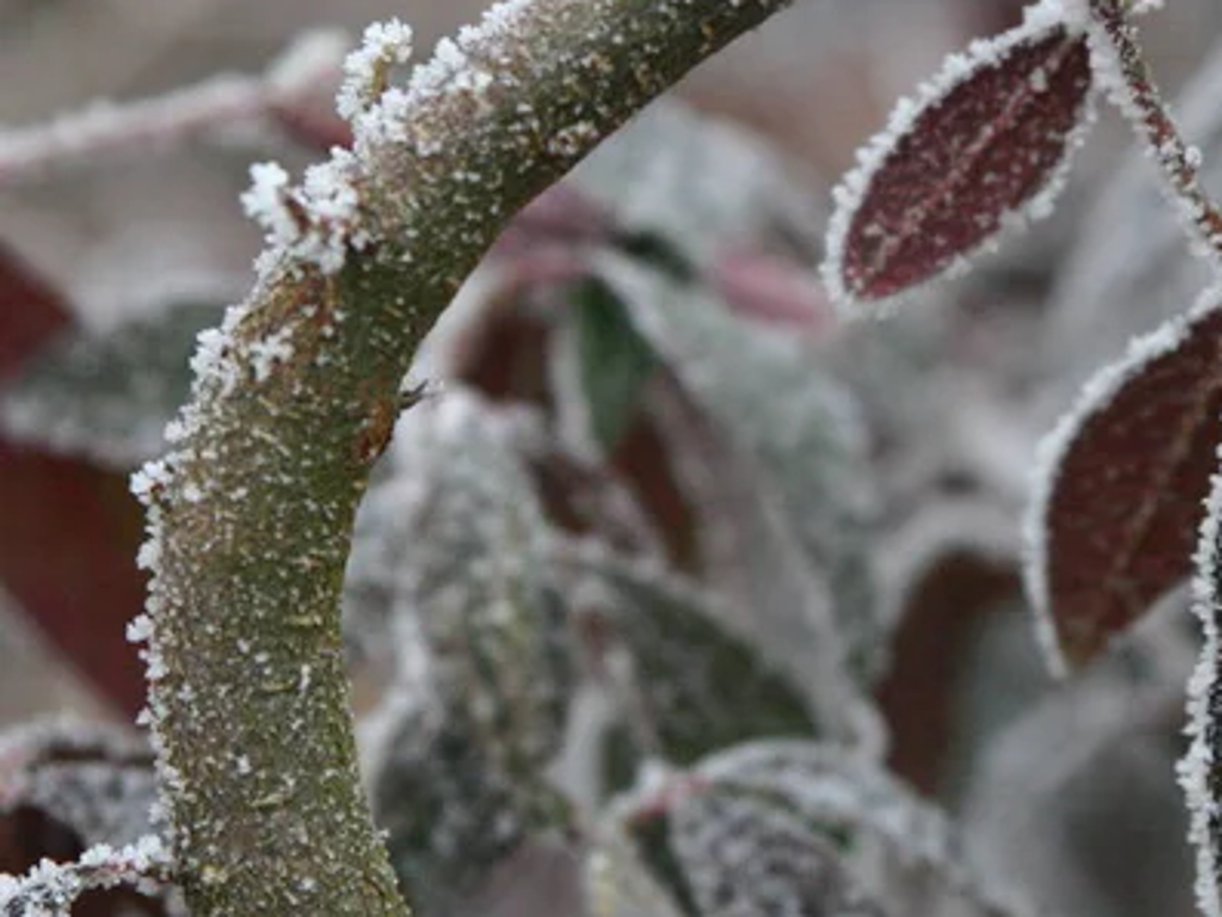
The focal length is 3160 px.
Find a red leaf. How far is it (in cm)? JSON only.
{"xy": [1134, 478], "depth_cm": 23.7}
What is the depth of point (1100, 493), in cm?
23.8
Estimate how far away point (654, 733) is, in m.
0.295
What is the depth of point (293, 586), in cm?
20.0
